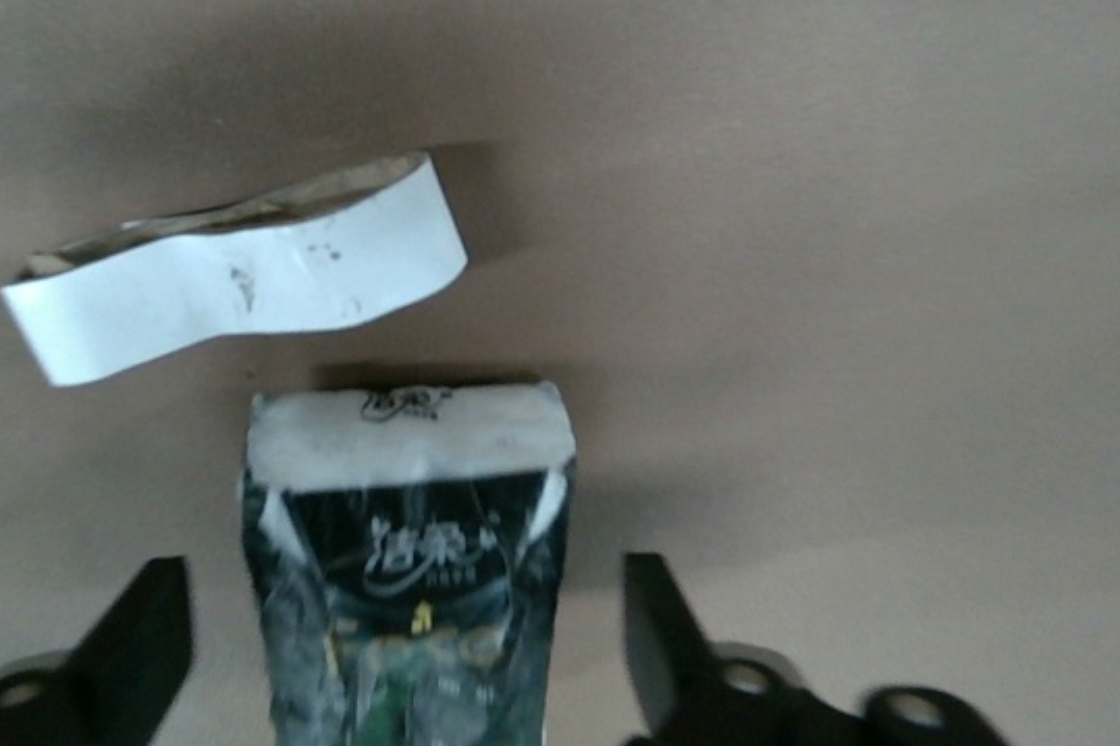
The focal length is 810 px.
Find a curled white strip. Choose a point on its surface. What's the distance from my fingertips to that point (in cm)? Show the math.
Where the fingertips would meet: pixel (407, 576), depth ≈ 16.4 cm
Curled white strip: pixel (240, 271), depth ≈ 11.8 cm
Ahead = object depth - fingertip depth = 11.8 - 16.4 = -4.6 cm
Right of the fingertips ≈ -2.1 cm
Down from the fingertips ≈ -6.2 cm
Total distance = √(ahead² + right² + down²) = √((-4.6)² + (-2.1)² + (-6.2)²) = 8.0 cm
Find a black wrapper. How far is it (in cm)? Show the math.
Location: (406, 605)
Edge pixels: (253, 586), (561, 577)
Size in pixels = √((561 - 253)² + (586 - 577)²) = 308 px
Real size ≈ 5.0 cm
Distance from the camera = focal length × real size / size in pixels = 810 × 5.0 / 308 = 13.1 cm
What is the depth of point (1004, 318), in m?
0.14
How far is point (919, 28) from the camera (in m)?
0.12
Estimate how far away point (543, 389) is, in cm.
14.2
